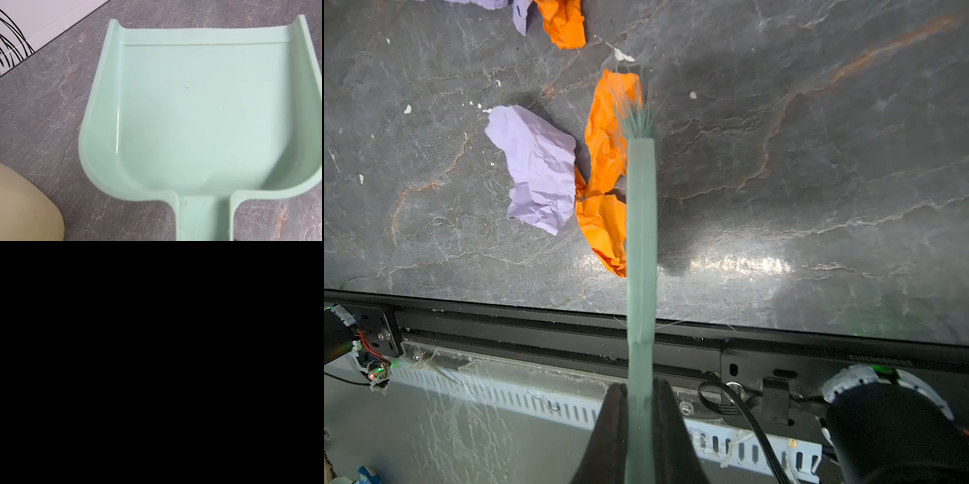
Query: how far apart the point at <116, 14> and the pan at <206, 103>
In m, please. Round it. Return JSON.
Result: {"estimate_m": 0.52}
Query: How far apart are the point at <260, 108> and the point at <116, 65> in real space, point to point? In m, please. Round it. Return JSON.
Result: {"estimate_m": 0.11}
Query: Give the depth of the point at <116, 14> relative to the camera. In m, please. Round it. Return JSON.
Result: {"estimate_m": 0.57}
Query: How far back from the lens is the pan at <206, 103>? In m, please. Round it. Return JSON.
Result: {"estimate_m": 0.14}
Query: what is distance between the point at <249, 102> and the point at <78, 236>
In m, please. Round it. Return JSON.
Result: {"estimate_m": 0.27}
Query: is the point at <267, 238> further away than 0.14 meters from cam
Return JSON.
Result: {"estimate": true}
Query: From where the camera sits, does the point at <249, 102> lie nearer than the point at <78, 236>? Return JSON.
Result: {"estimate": true}
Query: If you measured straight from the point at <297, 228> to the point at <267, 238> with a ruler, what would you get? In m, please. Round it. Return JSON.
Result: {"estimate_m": 0.04}
